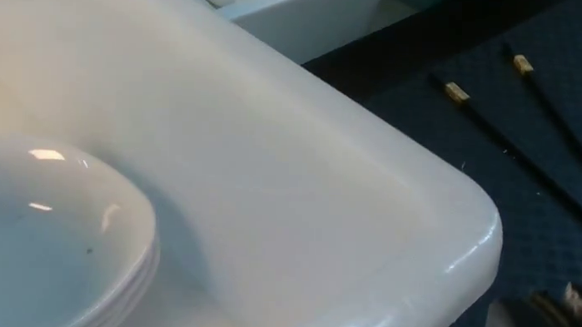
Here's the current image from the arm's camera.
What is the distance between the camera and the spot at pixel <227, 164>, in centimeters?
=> 31.5 cm.
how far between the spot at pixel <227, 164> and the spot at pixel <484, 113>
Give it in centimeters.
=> It comes to 23.7 cm.
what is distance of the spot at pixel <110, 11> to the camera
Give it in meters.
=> Looks like 0.337 m.
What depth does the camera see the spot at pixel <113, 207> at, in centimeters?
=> Estimated at 36.4 cm.
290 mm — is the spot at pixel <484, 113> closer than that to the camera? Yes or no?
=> no
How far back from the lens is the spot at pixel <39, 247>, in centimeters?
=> Roughly 37.0 cm from the viewpoint.
